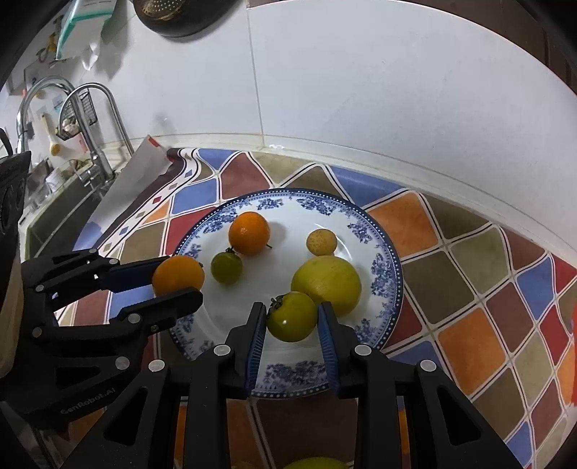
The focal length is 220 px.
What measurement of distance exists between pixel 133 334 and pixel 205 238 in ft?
0.51

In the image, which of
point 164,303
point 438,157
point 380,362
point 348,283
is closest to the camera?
point 380,362

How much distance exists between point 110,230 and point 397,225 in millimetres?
413

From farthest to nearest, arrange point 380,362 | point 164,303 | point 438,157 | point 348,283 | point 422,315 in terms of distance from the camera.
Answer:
point 438,157
point 422,315
point 348,283
point 164,303
point 380,362

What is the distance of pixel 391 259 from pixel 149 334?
193 millimetres

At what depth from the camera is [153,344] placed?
6.22 inches

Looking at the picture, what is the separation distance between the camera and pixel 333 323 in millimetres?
97

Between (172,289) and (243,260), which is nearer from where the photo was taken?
(172,289)

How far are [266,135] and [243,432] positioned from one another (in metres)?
0.33

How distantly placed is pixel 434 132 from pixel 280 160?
184 millimetres

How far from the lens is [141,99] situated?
303 mm

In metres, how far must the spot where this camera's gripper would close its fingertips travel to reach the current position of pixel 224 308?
0.08

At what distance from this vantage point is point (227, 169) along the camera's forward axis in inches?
11.94

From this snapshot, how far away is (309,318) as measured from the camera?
112 millimetres

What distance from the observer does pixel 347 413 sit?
12.1 cm

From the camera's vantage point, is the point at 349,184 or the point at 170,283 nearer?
the point at 170,283

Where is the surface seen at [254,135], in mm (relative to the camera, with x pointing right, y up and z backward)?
(-54, 158, -283)

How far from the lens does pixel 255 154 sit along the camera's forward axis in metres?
0.27

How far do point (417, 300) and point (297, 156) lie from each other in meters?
0.21

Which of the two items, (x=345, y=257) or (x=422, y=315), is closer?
(x=422, y=315)

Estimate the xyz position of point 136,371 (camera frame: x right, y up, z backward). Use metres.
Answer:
(-0.067, -0.053, -0.067)

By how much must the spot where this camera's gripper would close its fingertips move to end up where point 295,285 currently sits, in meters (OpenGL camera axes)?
(0.001, 0.011, -0.023)

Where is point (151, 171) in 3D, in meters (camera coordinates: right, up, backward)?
(-0.254, 0.139, -0.327)

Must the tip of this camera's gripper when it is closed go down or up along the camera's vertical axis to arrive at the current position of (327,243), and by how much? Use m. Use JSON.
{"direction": "up", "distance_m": 0.041}

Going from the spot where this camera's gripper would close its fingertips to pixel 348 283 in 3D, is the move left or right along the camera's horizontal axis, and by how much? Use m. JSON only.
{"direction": "right", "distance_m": 0.036}

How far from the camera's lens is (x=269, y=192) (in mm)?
260

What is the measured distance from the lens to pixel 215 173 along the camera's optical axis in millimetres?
321
